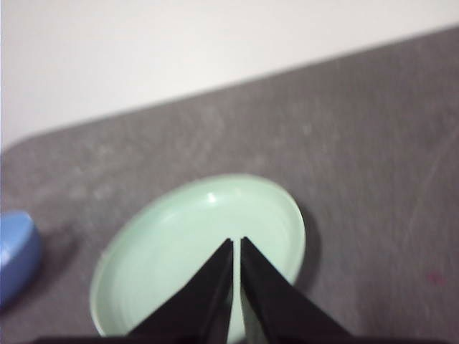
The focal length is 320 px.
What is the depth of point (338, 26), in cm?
61.8
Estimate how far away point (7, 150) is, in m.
0.873
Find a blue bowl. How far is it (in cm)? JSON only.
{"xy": [16, 254], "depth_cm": 33.2}
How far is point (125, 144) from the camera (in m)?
0.642
